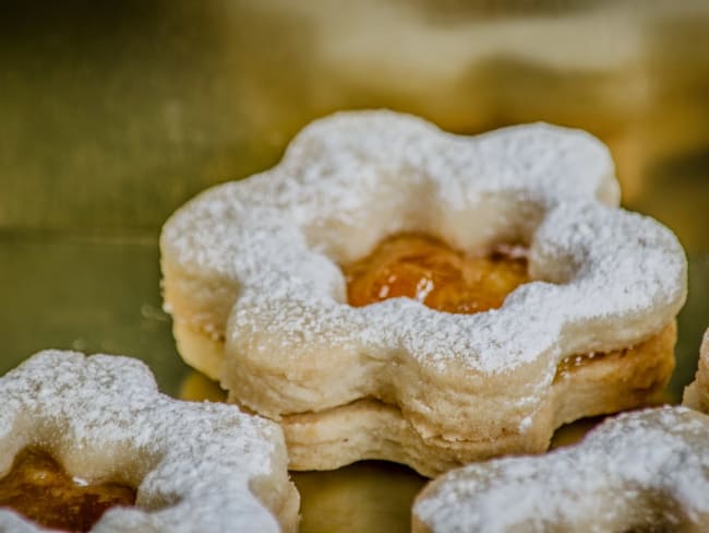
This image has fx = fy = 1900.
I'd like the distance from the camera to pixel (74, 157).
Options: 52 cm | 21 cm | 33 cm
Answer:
21 cm
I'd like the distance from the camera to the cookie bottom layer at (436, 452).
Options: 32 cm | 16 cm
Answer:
16 cm
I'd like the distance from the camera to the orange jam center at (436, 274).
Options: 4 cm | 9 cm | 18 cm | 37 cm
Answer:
18 cm
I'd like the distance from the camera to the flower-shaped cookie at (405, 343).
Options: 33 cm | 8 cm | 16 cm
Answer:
16 cm
